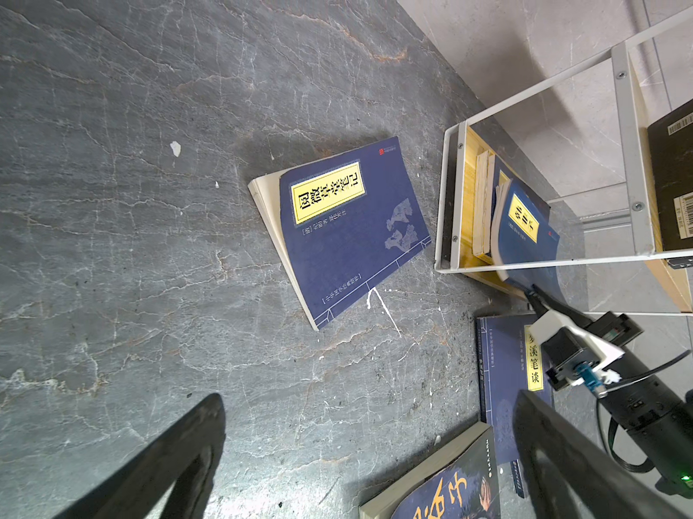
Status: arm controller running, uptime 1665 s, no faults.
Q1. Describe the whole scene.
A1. Books with Chinese titles lie on a grey, veined floor, and more stand in a low shelf with a white metal frame near a pale wall. A black robot arm with cables reaches in from the right. Two dark, blurry gripper fingers show at the bottom of the view.

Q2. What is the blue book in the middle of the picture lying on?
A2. The grey floor

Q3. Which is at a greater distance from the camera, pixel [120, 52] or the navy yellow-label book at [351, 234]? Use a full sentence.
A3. Of pixel [120, 52] and the navy yellow-label book at [351, 234], the one farther from the camera is the navy yellow-label book at [351, 234].

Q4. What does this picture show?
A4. It shows several books with Chinese writing on a grey marbled floor beside a metal-framed shelf, with a robot arm in view.

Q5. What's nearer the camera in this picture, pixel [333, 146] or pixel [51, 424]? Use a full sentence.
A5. Of pixel [333, 146] and pixel [51, 424], the shallower in depth is pixel [51, 424].

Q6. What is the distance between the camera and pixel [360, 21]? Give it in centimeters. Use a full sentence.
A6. Measured from the camera, pixel [360, 21] is 34cm away.

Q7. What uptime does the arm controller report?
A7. 1665 s

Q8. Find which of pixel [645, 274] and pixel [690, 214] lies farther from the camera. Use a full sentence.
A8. Comparing pixel [690, 214] and pixel [645, 274], the more distant object is pixel [645, 274].

